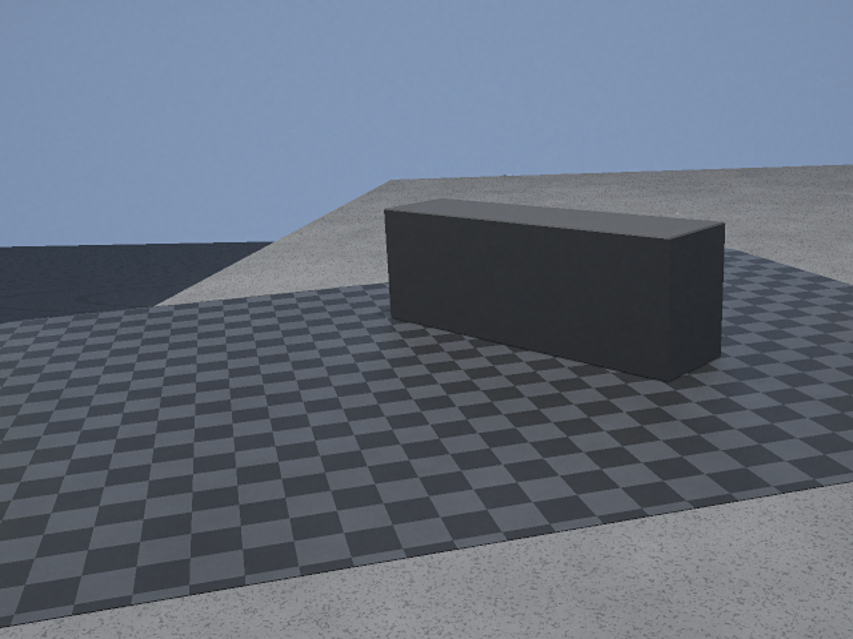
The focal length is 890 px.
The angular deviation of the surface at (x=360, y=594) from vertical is 90°.
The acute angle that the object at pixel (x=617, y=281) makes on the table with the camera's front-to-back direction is 43°.
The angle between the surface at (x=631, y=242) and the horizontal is 90°.
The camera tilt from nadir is 75°.
